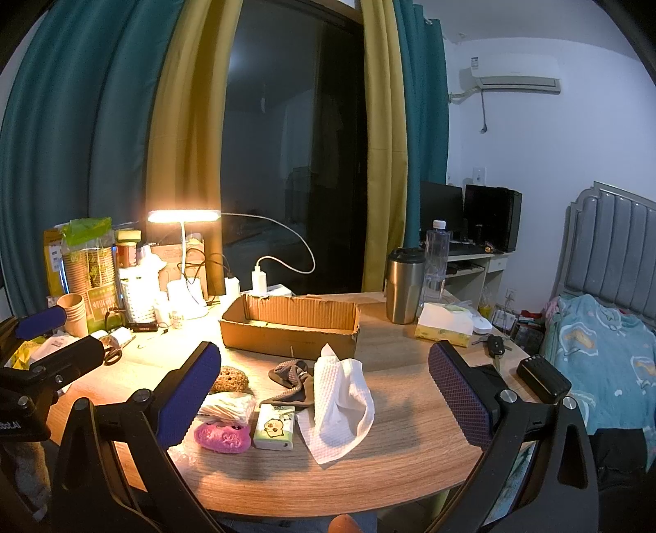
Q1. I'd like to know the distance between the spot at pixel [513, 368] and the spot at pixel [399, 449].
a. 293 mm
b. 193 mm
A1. a

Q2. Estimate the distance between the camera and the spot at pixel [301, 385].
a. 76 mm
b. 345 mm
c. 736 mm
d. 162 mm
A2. b

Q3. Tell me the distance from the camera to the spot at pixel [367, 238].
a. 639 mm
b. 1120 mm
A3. b

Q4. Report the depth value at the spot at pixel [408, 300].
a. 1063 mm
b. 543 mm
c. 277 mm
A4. b

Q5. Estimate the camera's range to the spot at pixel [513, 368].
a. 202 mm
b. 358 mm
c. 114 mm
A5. b

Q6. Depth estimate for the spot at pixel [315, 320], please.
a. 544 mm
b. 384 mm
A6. a

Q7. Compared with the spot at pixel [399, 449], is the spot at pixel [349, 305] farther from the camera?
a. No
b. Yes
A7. b

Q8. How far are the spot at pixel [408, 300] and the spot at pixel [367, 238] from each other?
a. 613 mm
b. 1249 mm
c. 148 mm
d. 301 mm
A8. a

